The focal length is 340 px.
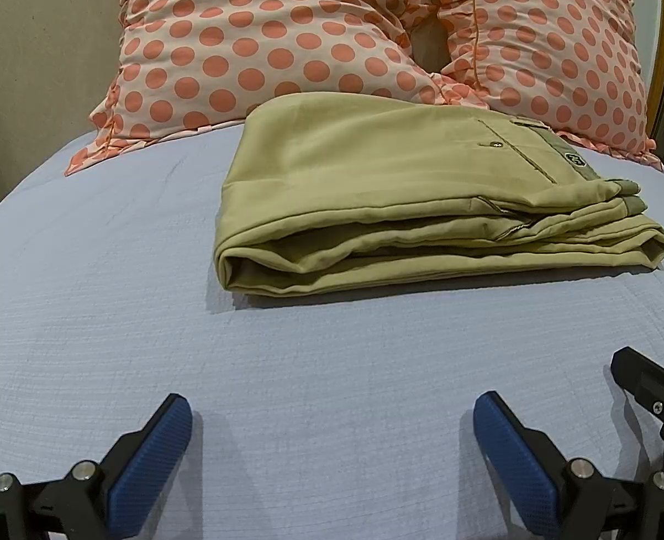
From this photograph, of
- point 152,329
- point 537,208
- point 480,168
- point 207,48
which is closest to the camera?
point 152,329

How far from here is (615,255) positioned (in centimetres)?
16.9

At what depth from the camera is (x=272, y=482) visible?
0.094m

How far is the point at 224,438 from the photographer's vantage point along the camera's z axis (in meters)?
0.105

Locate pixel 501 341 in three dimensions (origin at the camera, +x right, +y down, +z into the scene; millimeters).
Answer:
(75, 30, 135)

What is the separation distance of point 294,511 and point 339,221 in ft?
0.369

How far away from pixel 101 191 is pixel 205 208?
13.4cm

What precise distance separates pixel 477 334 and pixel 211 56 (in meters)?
0.377

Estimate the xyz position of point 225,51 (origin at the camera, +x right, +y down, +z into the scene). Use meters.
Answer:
(-0.118, -0.250, 0.312)

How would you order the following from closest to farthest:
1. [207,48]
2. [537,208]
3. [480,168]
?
[537,208], [480,168], [207,48]

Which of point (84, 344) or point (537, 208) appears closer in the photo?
point (84, 344)

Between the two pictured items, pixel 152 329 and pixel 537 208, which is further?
pixel 537 208

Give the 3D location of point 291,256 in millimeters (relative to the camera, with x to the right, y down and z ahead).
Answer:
(-17, -6, 145)

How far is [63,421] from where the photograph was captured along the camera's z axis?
102mm

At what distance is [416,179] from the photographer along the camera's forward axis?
17.4 centimetres

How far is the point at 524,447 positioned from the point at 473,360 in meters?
0.060

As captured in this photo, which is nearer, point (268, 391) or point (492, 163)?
point (268, 391)

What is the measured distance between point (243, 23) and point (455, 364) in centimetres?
40.3

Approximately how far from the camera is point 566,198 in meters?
0.172

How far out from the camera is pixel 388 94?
0.368 metres

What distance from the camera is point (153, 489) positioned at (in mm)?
69

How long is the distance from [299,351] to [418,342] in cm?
4.9

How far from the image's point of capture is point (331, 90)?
351 mm
